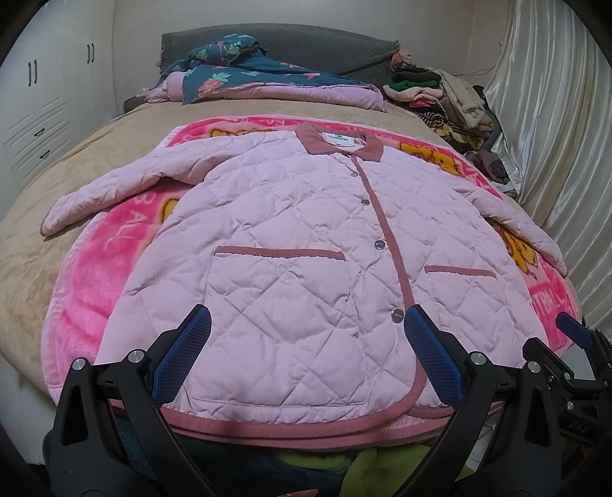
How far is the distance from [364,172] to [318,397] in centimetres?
40.0

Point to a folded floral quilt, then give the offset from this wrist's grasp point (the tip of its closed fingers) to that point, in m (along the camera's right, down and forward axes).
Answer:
(249, 80), offset (-0.313, -0.942, 0.925)

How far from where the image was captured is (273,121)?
67.5cm

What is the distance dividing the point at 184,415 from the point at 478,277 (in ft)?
1.204

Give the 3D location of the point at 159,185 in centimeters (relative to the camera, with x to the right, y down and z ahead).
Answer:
(-26.3, -10.3, 35.5)

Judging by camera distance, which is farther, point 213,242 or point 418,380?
point 213,242

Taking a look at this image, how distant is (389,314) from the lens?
0.214 metres

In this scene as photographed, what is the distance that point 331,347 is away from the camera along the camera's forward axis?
18.3 centimetres

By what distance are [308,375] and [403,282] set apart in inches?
5.71

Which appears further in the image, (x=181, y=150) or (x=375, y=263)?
(x=181, y=150)

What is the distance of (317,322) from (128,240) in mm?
280

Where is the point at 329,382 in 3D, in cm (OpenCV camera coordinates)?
(1.9, 11.0, 16.1)

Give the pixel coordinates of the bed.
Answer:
(46, 183)

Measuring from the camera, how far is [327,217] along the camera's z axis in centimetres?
31.0

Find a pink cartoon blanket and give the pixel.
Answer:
(95,267)

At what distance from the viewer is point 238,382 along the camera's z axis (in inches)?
5.86

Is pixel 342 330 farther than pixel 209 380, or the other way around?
pixel 342 330

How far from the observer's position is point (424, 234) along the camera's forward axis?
0.311 meters

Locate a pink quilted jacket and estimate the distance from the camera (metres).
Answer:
[290, 244], 0.263 metres

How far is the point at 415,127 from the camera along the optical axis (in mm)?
1039

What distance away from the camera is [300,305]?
0.207m
